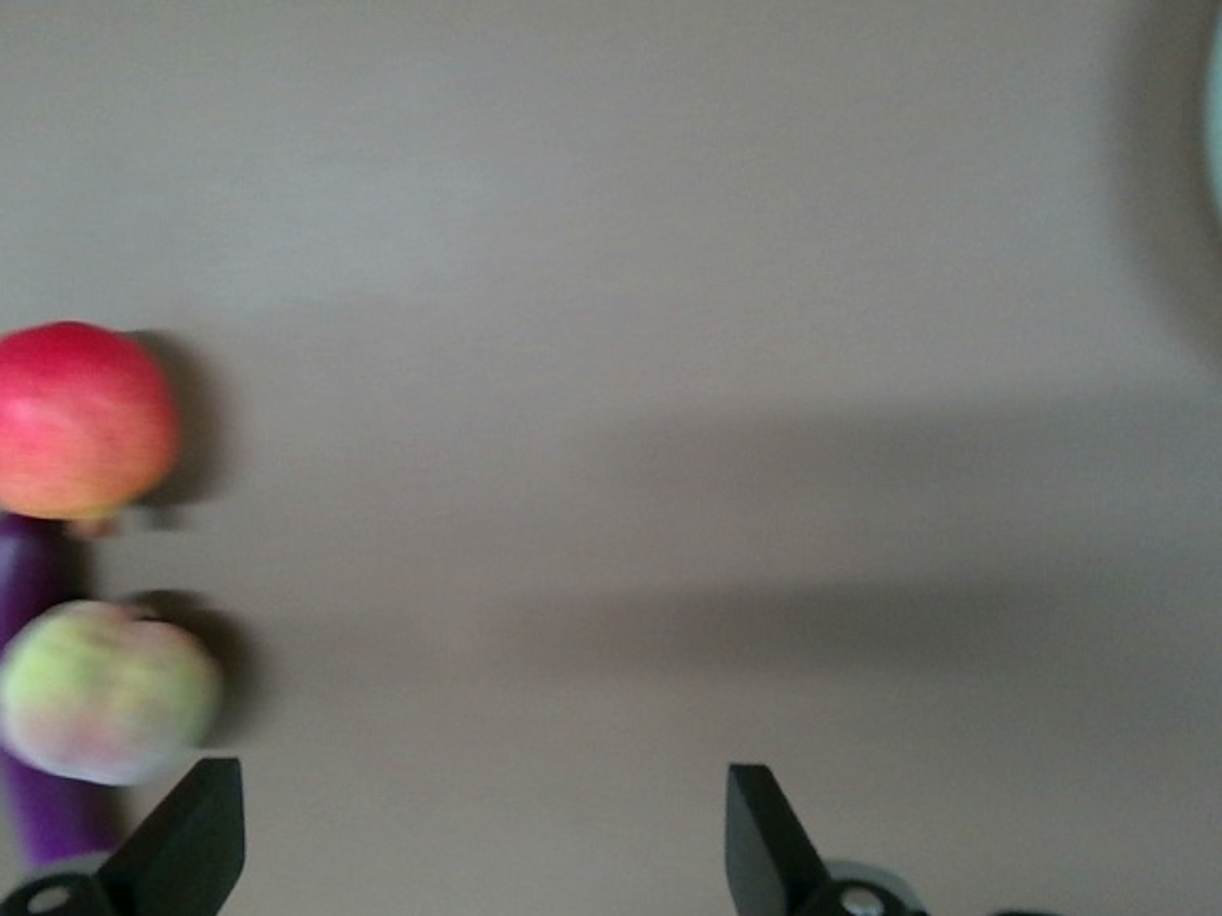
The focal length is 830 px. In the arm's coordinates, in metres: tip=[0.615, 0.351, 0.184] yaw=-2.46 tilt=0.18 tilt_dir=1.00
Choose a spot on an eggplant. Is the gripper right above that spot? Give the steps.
Eggplant: pixel (66, 819)
Going straight down, the gripper lands at: (594, 547)
Gap right in the picture ≈ -0.242 m
Gap up in the picture ≈ -0.128 m
Picture right, in the arm's axes = (cos(yaw), sin(yaw)) = (cos(-2.46), sin(-2.46)) = (-0.777, -0.630)
Picture up, in the arm's axes = (-sin(yaw), cos(yaw)) = (0.630, -0.777)
Move = gap right × picture right + gap up × picture up = -0.242 × (-0.777, -0.630) + (-0.128) × (0.630, -0.777) = (0.107, 0.252) m
Goal = tip + move = (0.615, 0.351) + (0.107, 0.252) = (0.722, 0.603) m
Distance to move = √(0.107² + 0.252²) = 0.274 m
Lined up (within 0.02 m)? 0.274 ≥ 0.02, so no
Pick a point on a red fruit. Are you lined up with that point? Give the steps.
Red fruit: pixel (62, 421)
Going straight down, the gripper lands at: (594, 547)
Gap right in the picture ≈ -0.188 m
Gap up in the picture ≈ 0.060 m
Picture right, in the arm's axes = (cos(yaw), sin(yaw)) = (cos(-2.46), sin(-2.46)) = (-0.777, -0.630)
Picture up, in the arm's axes = (-sin(yaw), cos(yaw)) = (0.630, -0.777)
Move = gap right × picture right + gap up × picture up = -0.188 × (-0.777, -0.630) + 0.060 × (0.630, -0.777) = (0.184, 0.072) m
Goal = tip + move = (0.615, 0.351) + (0.184, 0.072) = (0.799, 0.423) m
Distance to move = √(0.184² + 0.072²) = 0.198 m
Lined up (within 0.02 m)? 0.198 ≥ 0.02, so no
